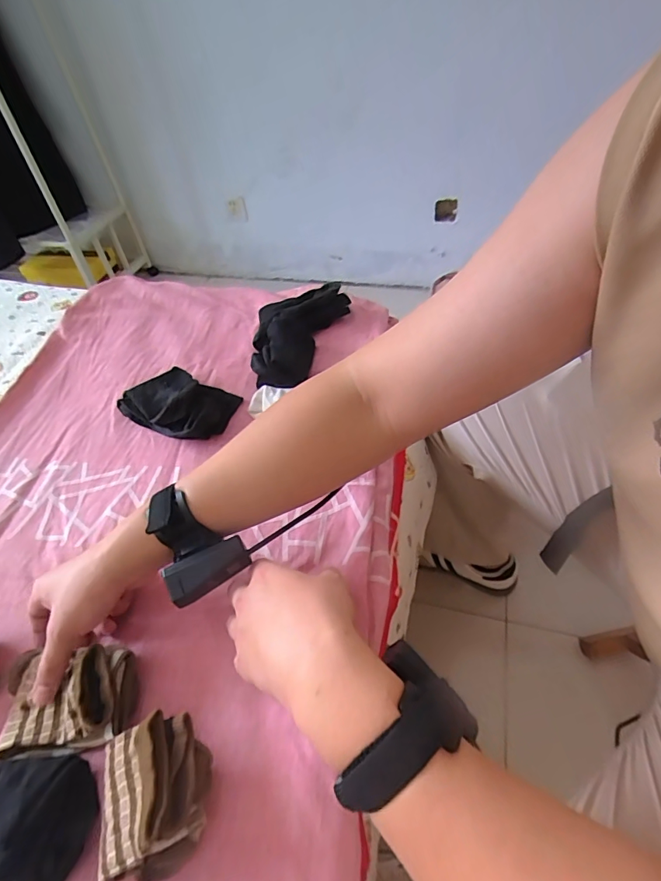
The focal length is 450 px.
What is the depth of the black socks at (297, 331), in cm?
66.5
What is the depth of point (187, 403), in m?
0.570
